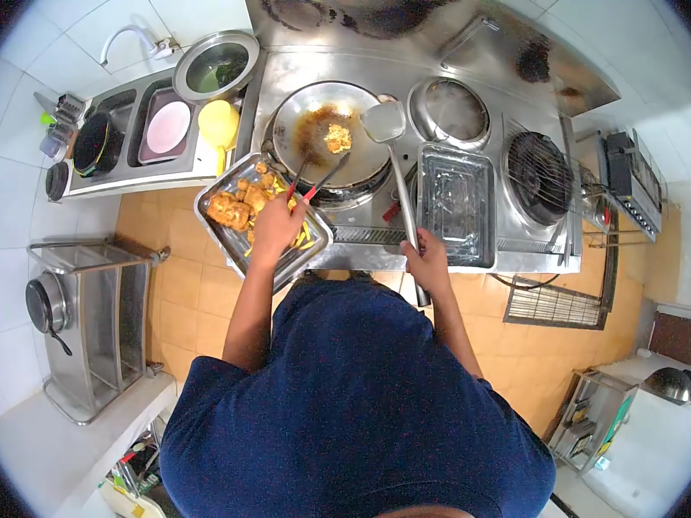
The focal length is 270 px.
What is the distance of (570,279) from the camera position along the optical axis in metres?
1.579

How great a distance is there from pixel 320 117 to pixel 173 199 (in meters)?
1.095

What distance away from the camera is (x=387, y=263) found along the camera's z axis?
2.432ft

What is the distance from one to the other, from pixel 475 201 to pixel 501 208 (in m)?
0.213

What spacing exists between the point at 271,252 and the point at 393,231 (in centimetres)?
41.4

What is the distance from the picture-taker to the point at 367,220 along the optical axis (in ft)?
2.512

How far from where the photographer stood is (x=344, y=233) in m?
0.769

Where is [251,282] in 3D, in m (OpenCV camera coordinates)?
(-0.166, 0.042, 0.445)

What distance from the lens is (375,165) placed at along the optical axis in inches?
28.49

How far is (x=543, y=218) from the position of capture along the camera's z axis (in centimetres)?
80.7

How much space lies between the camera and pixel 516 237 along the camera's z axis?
0.833m

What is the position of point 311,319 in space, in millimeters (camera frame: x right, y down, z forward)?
(-63, 110, 475)

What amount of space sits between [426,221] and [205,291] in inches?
52.05

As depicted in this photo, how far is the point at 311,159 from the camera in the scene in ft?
2.324

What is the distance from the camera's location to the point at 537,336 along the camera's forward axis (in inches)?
65.40

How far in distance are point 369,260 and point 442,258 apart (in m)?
0.284

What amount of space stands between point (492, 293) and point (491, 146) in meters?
1.139

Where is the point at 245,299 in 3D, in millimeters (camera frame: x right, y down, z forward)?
(-176, 70, 440)
